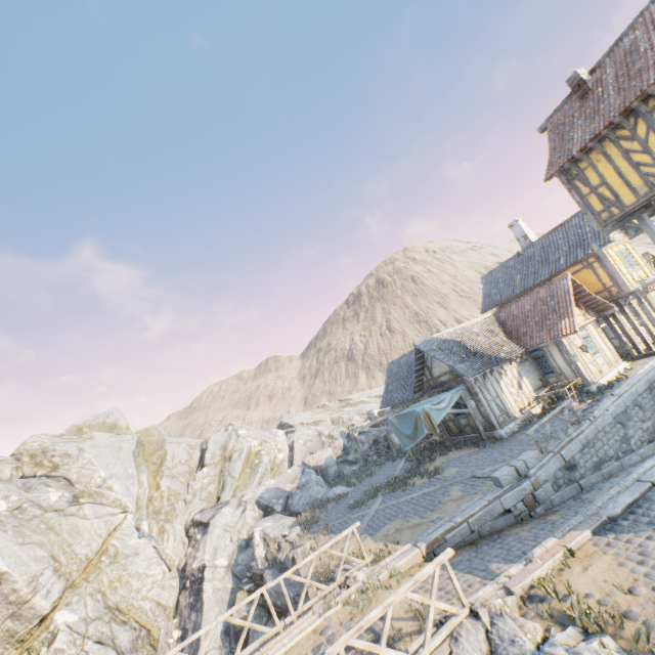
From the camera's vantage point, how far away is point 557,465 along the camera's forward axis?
11.9m

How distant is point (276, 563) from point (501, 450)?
11801 mm

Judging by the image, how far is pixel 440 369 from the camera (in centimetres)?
1988

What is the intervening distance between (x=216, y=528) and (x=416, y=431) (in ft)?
45.9

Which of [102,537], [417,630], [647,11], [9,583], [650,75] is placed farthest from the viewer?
[102,537]

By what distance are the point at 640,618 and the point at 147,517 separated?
79.6ft

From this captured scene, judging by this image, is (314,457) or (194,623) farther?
(314,457)

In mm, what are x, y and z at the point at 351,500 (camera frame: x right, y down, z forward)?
(1252, 9030, 17047)

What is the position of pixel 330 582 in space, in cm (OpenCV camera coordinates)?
(8, 774, 993)

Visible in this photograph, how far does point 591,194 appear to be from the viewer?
13.3 meters

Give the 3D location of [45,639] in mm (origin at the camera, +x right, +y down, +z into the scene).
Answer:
(-12759, 14102, 14820)

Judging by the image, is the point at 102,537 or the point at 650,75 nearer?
the point at 650,75

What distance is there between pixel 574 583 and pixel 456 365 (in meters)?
12.4

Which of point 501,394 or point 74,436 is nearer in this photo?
point 501,394

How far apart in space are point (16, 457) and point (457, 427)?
1146 inches

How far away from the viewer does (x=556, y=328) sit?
1827 cm

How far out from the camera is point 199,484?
2427 centimetres

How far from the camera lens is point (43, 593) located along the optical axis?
15.7 m

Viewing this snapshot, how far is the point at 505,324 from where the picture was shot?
22062mm

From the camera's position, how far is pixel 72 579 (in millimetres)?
16891

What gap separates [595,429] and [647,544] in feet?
27.4

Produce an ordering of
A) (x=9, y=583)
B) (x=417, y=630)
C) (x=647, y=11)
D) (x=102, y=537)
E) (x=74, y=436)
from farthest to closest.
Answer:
1. (x=74, y=436)
2. (x=102, y=537)
3. (x=9, y=583)
4. (x=647, y=11)
5. (x=417, y=630)

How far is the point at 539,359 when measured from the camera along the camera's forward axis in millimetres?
19484
